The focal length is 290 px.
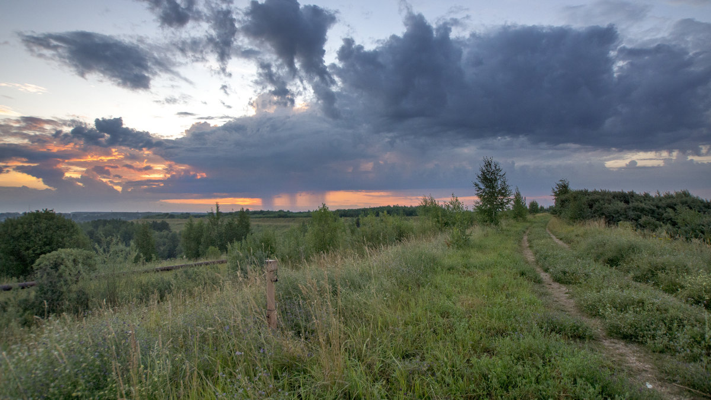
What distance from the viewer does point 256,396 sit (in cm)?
288

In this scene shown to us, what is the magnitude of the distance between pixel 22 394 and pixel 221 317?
2.26 meters

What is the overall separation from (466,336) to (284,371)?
2.61 metres

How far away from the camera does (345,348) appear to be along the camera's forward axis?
415 centimetres

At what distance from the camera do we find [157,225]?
236 ft

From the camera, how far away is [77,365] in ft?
10.2

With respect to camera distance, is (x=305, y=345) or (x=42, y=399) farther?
(x=305, y=345)

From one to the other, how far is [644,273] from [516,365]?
7123mm

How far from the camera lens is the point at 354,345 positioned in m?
4.21

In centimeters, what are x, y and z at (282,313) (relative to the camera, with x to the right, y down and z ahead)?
(-136, 211, 536)

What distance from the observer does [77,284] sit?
980 centimetres

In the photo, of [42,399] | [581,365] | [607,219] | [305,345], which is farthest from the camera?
[607,219]

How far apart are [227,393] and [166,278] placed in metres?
12.6

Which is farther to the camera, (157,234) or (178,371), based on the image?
(157,234)

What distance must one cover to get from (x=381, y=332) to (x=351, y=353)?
29.2 inches

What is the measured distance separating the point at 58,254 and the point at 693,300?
1788 cm

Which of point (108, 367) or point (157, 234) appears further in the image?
point (157, 234)

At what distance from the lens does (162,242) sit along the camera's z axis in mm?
61188

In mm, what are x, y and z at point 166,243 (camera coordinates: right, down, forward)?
(-40490, 9315, 61875)

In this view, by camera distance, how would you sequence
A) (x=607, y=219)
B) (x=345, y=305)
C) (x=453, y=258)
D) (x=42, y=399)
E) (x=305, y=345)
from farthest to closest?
(x=607, y=219), (x=453, y=258), (x=345, y=305), (x=305, y=345), (x=42, y=399)

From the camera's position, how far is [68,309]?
8969 mm

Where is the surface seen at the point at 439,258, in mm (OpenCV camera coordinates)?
(2966, 2051, 10164)

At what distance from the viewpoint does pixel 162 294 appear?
12227mm
